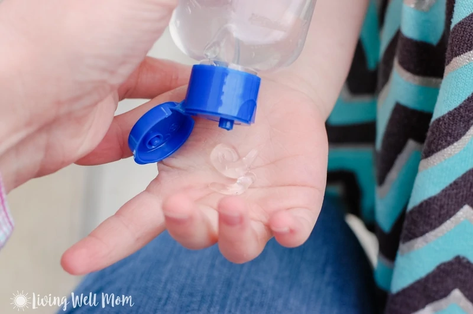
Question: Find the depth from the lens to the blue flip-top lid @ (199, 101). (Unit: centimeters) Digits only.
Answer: 18.9

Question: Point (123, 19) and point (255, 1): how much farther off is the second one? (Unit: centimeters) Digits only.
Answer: 3.7

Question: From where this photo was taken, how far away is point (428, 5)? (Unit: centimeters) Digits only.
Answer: 20.4

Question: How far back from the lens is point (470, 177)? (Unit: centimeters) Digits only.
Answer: 19.0

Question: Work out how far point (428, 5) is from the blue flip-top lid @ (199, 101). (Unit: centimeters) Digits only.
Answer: 8.0

